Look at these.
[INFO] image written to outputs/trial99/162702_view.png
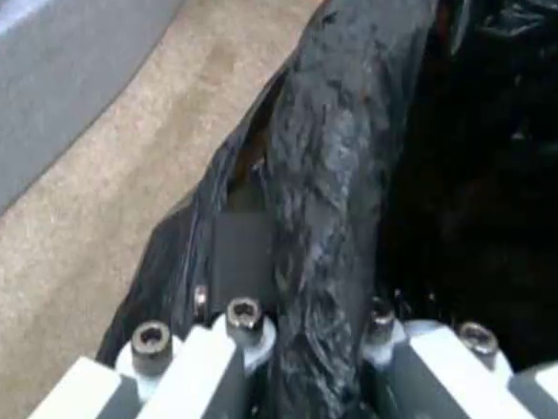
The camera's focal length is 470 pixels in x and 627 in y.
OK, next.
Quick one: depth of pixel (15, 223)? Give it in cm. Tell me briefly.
The depth is 53.4 centimeters.
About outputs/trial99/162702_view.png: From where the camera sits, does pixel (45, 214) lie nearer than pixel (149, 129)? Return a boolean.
True
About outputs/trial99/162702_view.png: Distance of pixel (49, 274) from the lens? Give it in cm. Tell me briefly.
It's about 51.2 centimeters away.
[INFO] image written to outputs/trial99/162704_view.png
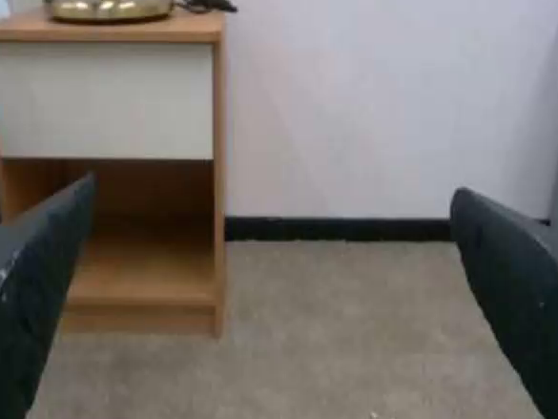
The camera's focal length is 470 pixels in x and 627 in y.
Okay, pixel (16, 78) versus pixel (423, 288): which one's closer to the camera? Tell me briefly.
The nearer one is pixel (16, 78).
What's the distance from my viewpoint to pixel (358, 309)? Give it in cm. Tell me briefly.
99.8 centimeters.
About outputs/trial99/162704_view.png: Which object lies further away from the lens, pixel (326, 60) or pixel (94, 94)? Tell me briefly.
Pixel (326, 60) is the more distant one.
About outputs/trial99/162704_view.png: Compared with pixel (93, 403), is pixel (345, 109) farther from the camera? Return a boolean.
True
